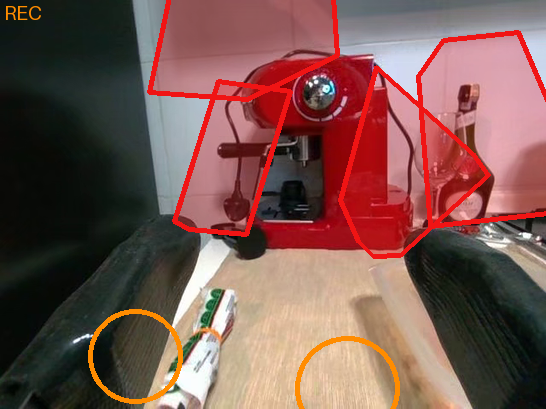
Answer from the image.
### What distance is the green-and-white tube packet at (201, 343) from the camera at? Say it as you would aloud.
Twenty-six centimetres

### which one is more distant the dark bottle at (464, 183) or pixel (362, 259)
The dark bottle at (464, 183)

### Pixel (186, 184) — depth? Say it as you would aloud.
Seventy-five centimetres

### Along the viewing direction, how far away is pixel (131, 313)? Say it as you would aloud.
Six centimetres

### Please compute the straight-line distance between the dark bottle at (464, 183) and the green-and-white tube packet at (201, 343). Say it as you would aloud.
Fifty-one centimetres

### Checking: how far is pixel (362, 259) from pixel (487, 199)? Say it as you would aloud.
Twenty-seven centimetres

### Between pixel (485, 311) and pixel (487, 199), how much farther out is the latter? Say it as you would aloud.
Fifty-two centimetres

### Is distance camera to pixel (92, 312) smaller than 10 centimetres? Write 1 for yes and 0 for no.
1

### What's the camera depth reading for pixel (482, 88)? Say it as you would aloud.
Sixty-four centimetres

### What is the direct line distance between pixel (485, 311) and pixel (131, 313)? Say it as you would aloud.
Seven centimetres

